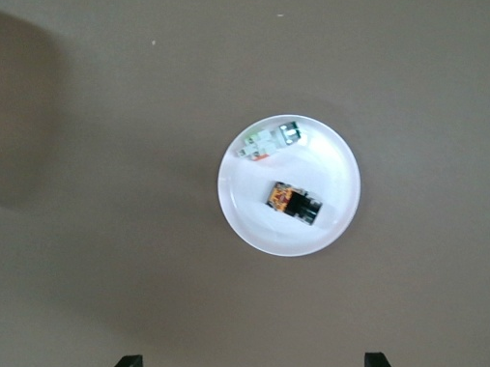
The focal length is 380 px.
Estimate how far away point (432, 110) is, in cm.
47.1
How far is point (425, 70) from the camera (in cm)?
46.3
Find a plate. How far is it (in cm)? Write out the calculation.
Position in the image: (320, 165)
Edges: (217, 185), (360, 185)
Size in pixels = 360 - 217 = 143 px
Actual size ≈ 18.6 cm
Depth = focal length * actual size / size in pixels = 380 * 18.6 / 143 = 49.4 cm
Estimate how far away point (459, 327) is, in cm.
52.1
